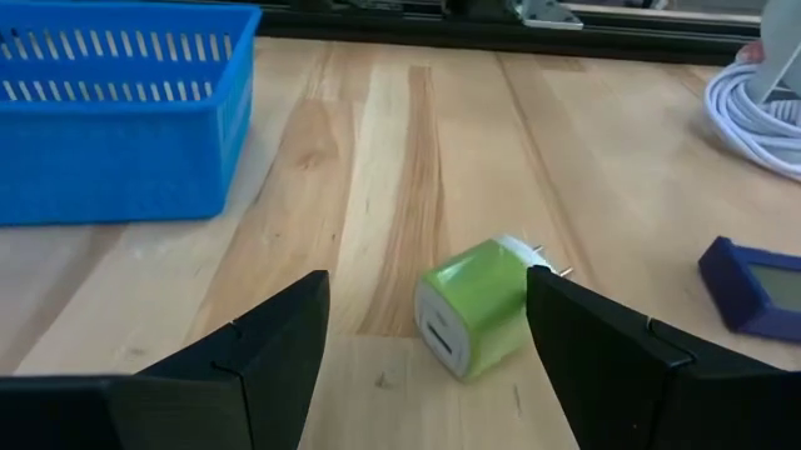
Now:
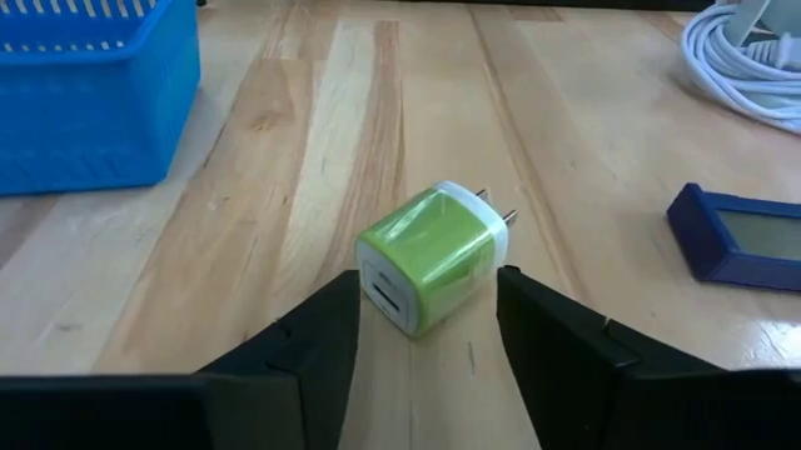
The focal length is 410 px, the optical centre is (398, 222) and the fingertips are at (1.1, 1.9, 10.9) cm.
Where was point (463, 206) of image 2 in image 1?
[520, 258]
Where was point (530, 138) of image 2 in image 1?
[562, 185]
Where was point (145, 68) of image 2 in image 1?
[220, 115]
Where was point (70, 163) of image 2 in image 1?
[139, 197]
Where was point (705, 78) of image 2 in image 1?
[728, 132]
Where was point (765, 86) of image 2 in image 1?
[787, 143]
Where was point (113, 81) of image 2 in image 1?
[193, 127]
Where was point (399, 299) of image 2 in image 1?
[453, 340]
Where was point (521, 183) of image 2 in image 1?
[555, 228]
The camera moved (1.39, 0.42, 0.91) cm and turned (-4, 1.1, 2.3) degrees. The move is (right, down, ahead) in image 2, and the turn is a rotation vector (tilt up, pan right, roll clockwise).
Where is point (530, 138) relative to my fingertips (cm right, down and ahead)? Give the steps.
In image 1: (562, 185)
Lens distortion: small
Without the rotation = (562, 185) rotated by (4, -1.1, -2.3) degrees = (552, 150)
Shift in x = 552 − 530 = 22 px
Pixels from centre = 552 − 398 = 154 px
Depth = (focal length × move right − pixels from centre × move ahead) / shift = (410 × 1.39 − 154 × 0.91) / 22 = (569.9 − 140.14) / 22 = 429.76 / 22 = 19.5 cm
Right of the camera = (x − centre x) × depth / focal length = (530 − 398) × 19.5 / 410 = 6.3 cm
Down from the camera = (y − centre y) × depth / focal length = (138 − 222) × 19.5 / 410 = -4.0 cm
Offset = (right, down, depth) − fingertips = (6.3, -4.0, 19.5) − (1.1, 1.9, 10.9) = (5.2, -5.9, 8.6) cm
Would closing now pinch that exact spot? no
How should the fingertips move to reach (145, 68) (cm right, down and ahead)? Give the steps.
In image 1: (220, 115)
Lens distortion: small
Without the rotation = (220, 115) rotated by (4, -1.1, -2.3) degrees = (202, 90)
Shift in x = 202 − 145 = 57 px
Pixels from centre = 202 − 398 = -196 px
Depth = (focal length × move right − pixels from centre × move ahead) / shift = (410 × 1.39 − (-196) × 0.91) / 57 = (569.9 − (-178.36)) / 57 = 748.26 / 57 = 13.1 cm
Right of the camera = (x − centre x) × depth / focal length = (145 − 398) × 13.1 / 410 = -8.1 cm
Down from the camera = (y − centre y) × depth / focal length = (68 − 222) × 13.1 / 410 = -4.9 cm
Offset = (right, down, depth) − fingertips = (-8.1, -4.9, 13.1) − (1.1, 1.9, 10.9) = (-9.2, -6.8, 2.2) cm
Would closing now pinch that exact spot? no
